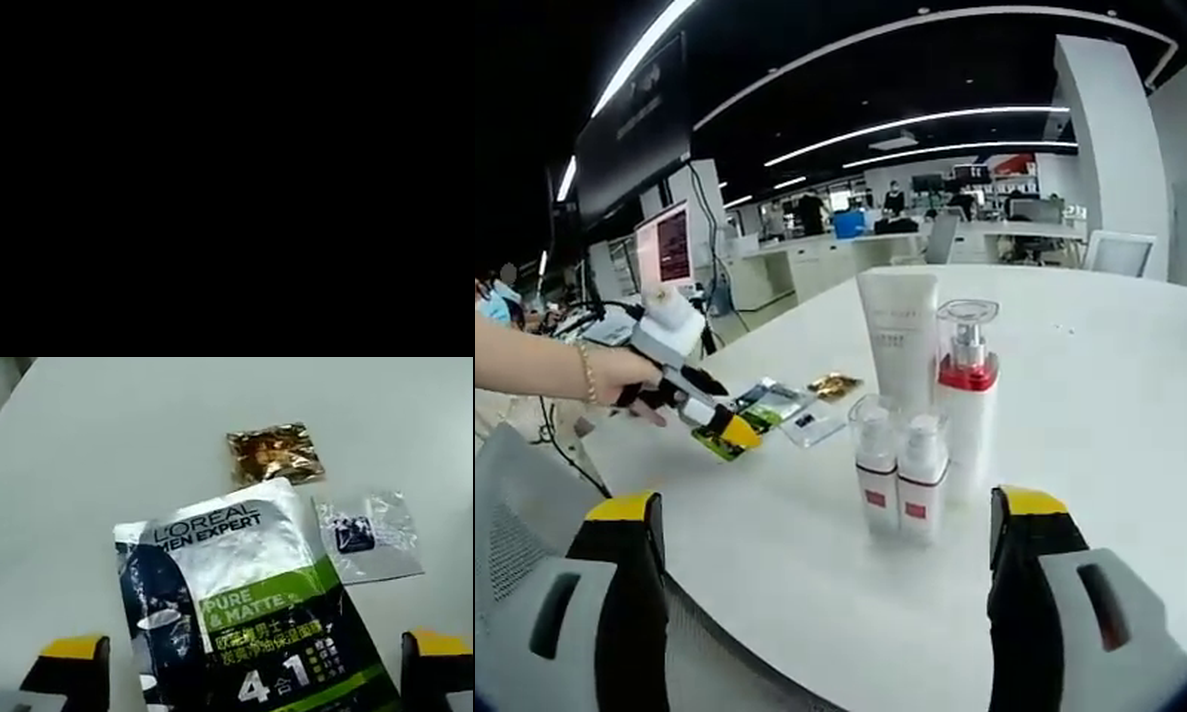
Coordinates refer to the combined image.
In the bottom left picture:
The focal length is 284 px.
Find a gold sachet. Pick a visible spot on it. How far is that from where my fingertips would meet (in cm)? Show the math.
Where the fingertips would meet: pixel (247, 619), depth ≈ 12.4 cm
Gold sachet: pixel (276, 452), depth ≈ 20.7 cm
Ahead = object depth - fingertip depth = 20.7 - 12.4 = 8.3 cm
Right of the fingertips ≈ 2.0 cm
Down from the fingertips ≈ -9.3 cm
Distance = √(ahead² + right² + down²) = √(8.3² + 2.0² + (-9.3)²) = 12.6 cm
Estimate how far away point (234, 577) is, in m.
0.148
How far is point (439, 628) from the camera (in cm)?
12.3
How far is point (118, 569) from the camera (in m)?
0.157
